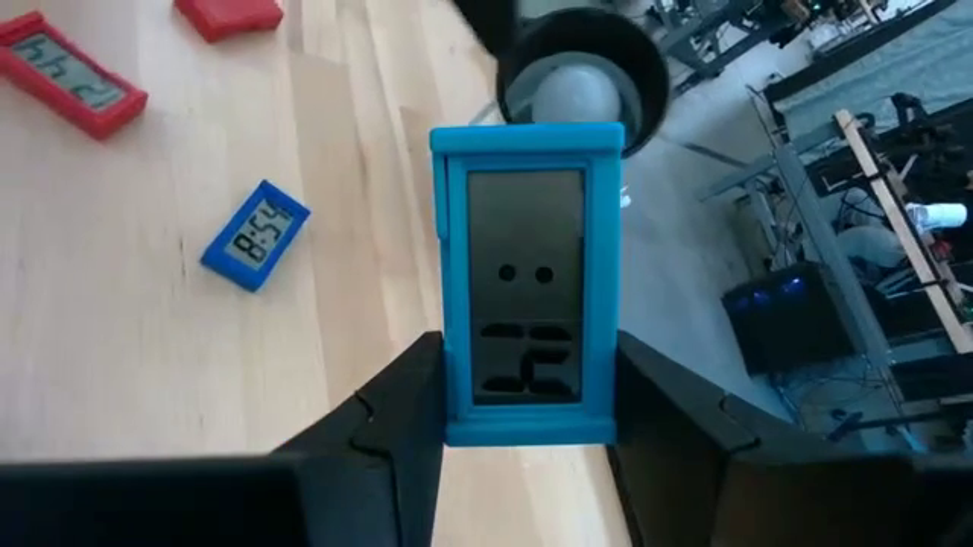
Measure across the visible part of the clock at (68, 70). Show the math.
Physical size ≈ 3.4 cm
Endpoints: (44, 102), (82, 52)
Size in pixels = √((82 − 44)² + (102 − 52)²) = 63 px
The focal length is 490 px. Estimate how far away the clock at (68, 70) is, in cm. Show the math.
Depth = focal length × physical size ÷ size in pixels = 490 × 3.4 ÷ 63 = 26.4 cm
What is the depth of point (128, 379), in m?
0.236
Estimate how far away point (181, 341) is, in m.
0.257
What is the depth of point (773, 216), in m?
2.989
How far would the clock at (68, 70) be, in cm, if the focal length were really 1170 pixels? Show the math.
Depth = focal length × physical size ÷ size in pixels = 1170 × 3.4 ÷ 63 = 63.1 cm
